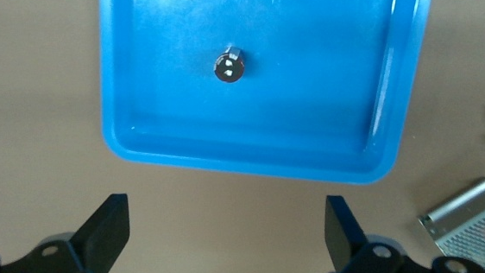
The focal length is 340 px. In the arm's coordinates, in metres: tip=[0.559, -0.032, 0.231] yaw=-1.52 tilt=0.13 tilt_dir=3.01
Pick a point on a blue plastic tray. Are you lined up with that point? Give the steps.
Blue plastic tray: pixel (323, 8)
Where the gripper would land: (243, 98)
Gap right in the image ≈ 0.089 m
Gap up in the image ≈ 0.101 m
Image right, in the arm's axes = (cos(yaw), sin(yaw)) = (cos(-1.52), sin(-1.52)) = (0.051, -0.999)
Image up, in the arm's axes = (-sin(yaw), cos(yaw)) = (0.999, 0.051)
Move = gap right × image right + gap up × image up = 0.089 × (0.051, -0.999) + 0.101 × (0.999, 0.051) = (0.105, -0.084) m
Goal = tip + move = (0.559, -0.032) + (0.105, -0.084) = (0.664, -0.116) m
Distance to move = √(0.105² + (-0.084)²) = 0.134 m
Lined up (within 0.02 m)? 0.134 ≥ 0.02, so no
